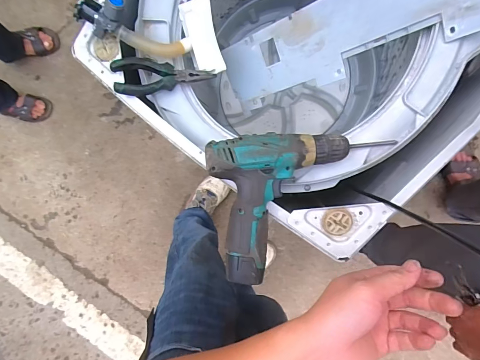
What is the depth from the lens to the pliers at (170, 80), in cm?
47.7
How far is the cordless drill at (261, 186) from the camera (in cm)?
43.0
